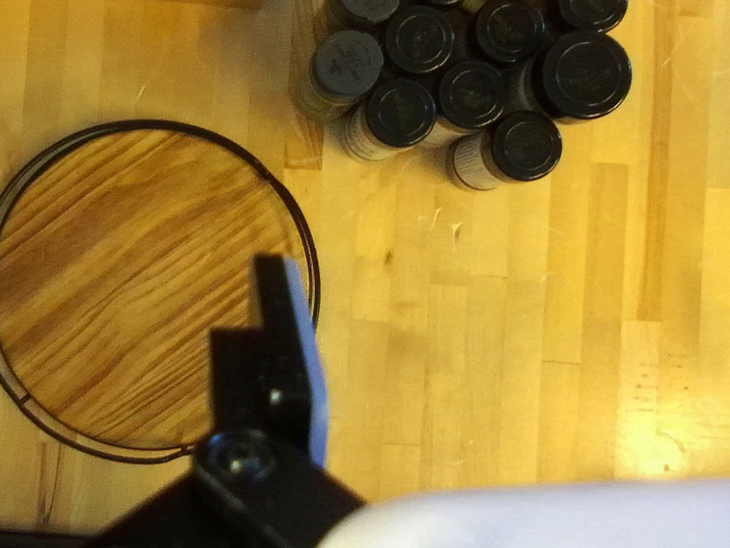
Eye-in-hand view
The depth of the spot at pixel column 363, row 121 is 57.4 centimetres.
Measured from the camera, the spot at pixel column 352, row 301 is 68.3 centimetres away.
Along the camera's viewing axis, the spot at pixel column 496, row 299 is 70.3 centimetres out.
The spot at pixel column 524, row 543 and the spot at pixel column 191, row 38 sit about 62.4 centimetres from each other.
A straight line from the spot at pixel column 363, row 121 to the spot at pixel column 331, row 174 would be 10.8 centimetres long.
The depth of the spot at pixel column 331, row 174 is 67.7 centimetres.
